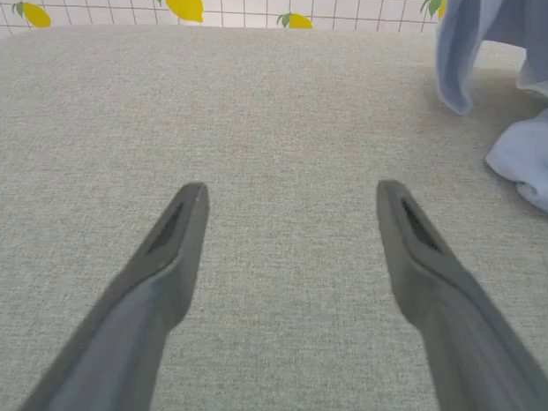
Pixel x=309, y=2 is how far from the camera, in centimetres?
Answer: around 87.7 centimetres
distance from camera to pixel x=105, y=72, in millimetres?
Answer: around 353 millimetres
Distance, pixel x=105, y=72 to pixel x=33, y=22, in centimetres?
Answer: around 75.3 centimetres
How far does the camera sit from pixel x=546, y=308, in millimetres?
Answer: around 207 millimetres
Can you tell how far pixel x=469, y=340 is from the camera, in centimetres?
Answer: around 6.8 centimetres
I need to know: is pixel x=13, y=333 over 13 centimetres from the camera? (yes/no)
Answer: yes
